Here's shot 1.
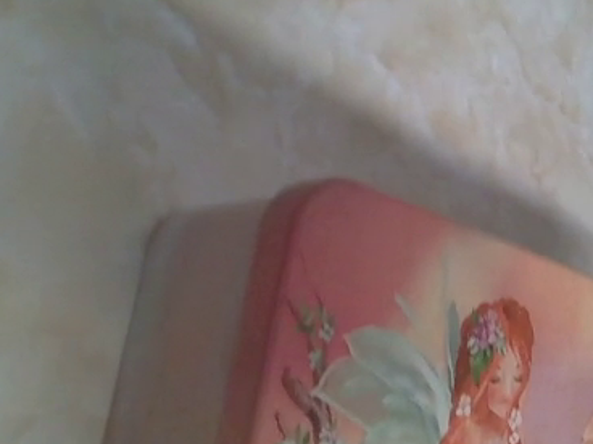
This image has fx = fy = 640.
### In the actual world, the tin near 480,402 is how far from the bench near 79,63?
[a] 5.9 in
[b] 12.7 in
[a] 5.9 in

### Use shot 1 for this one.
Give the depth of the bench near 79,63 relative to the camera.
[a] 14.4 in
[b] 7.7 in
[b] 7.7 in

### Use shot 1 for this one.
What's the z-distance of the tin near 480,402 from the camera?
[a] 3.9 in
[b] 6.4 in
[b] 6.4 in

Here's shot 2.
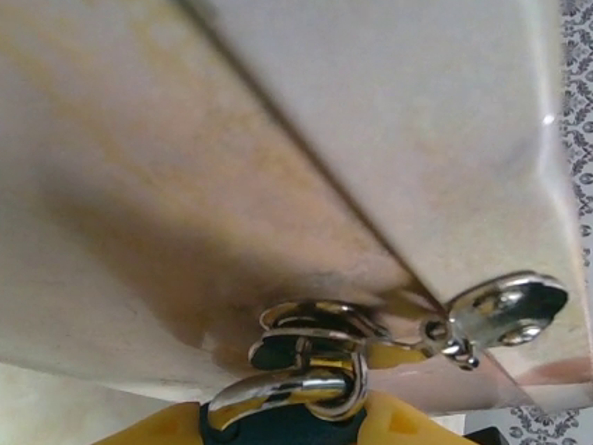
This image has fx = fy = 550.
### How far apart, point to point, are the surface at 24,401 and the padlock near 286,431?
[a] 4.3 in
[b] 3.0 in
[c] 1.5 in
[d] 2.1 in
[a] 4.3 in

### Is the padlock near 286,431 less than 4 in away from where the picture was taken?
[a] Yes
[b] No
[a] Yes

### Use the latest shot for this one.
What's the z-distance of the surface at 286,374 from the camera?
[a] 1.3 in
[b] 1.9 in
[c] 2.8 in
[c] 2.8 in

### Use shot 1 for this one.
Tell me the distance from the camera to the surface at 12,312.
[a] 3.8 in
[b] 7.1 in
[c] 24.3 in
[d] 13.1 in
[b] 7.1 in

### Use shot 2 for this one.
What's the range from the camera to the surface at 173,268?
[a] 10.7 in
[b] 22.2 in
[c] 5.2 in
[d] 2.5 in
[d] 2.5 in

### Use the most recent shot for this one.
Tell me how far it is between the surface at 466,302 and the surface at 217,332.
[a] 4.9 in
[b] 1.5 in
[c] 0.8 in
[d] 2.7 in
[b] 1.5 in

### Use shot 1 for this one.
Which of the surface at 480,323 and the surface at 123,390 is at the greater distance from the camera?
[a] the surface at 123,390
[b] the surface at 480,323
[a] the surface at 123,390

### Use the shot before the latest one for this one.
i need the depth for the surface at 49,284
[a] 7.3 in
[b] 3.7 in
[a] 7.3 in

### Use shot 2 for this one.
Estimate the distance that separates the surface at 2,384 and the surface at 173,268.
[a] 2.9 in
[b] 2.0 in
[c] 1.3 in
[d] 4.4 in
[d] 4.4 in

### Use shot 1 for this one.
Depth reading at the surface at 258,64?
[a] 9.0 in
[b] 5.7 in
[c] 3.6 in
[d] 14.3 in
[a] 9.0 in

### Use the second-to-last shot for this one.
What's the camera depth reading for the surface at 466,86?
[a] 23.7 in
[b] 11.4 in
[b] 11.4 in

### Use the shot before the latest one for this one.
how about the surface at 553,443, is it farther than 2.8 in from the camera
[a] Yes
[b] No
[a] Yes

